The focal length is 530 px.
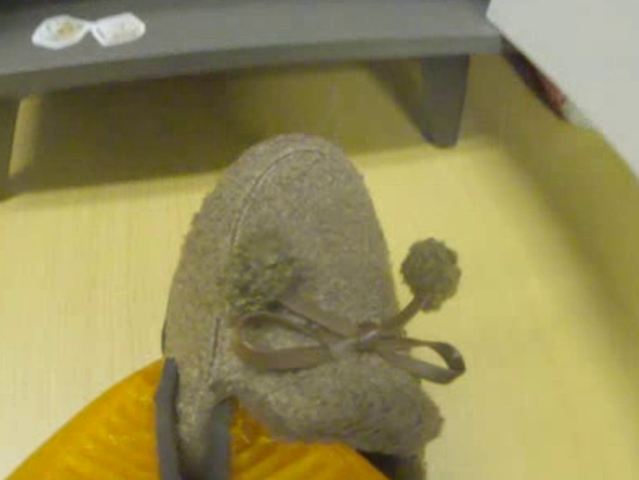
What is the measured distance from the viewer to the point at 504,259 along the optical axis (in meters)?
0.34

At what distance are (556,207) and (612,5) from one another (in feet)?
0.67

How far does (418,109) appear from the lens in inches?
16.45

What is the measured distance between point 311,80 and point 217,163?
0.418ft

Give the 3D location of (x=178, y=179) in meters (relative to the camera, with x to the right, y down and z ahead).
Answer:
(-0.091, -0.044, 0.333)

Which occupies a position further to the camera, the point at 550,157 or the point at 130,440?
the point at 550,157

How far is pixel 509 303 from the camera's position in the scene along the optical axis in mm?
325

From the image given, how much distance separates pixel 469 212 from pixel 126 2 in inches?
10.62

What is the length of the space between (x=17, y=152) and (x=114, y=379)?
19.7cm

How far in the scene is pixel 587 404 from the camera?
28.9cm

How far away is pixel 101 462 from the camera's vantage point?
9.3cm

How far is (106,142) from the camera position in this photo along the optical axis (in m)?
0.34

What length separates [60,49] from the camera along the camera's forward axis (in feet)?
0.71

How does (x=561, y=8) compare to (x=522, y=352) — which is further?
(x=522, y=352)

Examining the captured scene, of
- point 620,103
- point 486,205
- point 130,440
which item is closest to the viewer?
point 130,440

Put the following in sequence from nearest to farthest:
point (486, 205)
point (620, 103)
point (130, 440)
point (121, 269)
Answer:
1. point (130, 440)
2. point (620, 103)
3. point (121, 269)
4. point (486, 205)

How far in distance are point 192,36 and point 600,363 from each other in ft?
1.09

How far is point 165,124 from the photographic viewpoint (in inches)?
14.10

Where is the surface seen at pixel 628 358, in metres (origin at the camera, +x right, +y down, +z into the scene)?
(0.215, 0.099, 0.312)

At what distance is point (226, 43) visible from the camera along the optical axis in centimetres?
23.7

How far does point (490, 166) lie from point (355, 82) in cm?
13.6

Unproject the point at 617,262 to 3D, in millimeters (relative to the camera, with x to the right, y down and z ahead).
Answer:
(227, 28, 358)

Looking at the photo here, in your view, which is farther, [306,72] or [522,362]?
[306,72]
